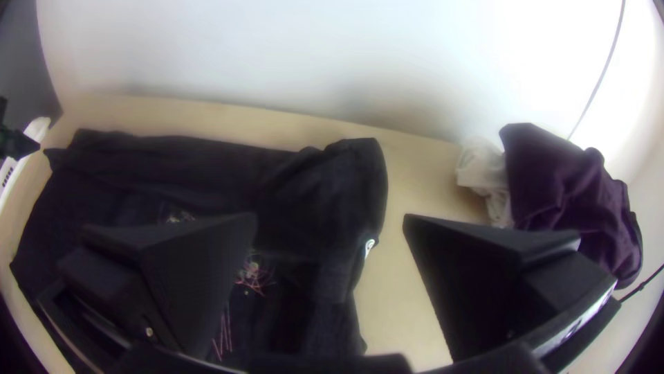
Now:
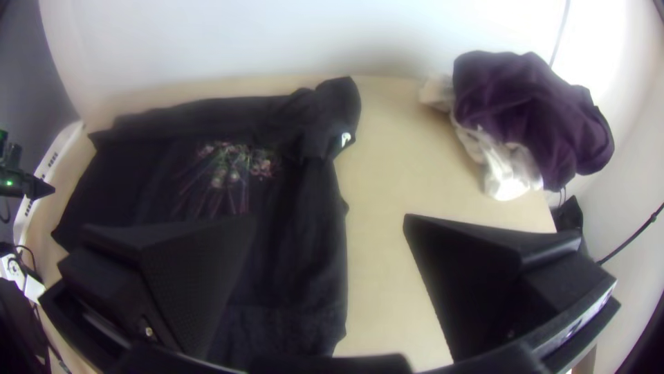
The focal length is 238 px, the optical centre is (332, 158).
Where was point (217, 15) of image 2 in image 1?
[209, 16]
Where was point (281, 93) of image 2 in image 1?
[279, 145]
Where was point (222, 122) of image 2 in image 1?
[194, 183]
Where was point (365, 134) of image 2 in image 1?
[389, 230]
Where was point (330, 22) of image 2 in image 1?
[350, 48]
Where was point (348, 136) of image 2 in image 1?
[371, 242]
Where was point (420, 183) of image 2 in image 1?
hidden
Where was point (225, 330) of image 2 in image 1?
out of view
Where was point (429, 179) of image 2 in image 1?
hidden
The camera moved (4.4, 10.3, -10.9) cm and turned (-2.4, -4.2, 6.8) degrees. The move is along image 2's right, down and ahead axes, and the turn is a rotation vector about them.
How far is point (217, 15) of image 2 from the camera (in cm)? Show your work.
Same point in image 1: (209, 16)
Lens distortion: too large to triangulate
Estimated depth ~ 51.4 cm
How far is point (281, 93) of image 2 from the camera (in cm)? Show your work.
Same point in image 1: (279, 145)
Lens distortion: small
Without the rotation = (279, 145) rotated by (2.4, 4.2, -6.8) degrees = (295, 141)
Disparity in y = 141 - 93 = 48 px
Pixels from centre = 141 - 158 = -17 px
Depth = (focal length * move down - pixels from centre * move ahead) / disparity = (238 * 10.3 - (-17) * (-10.9)) / 48 = (2451.4 - 185.3) / 48 = 2266.1 / 48 = 47.2 cm
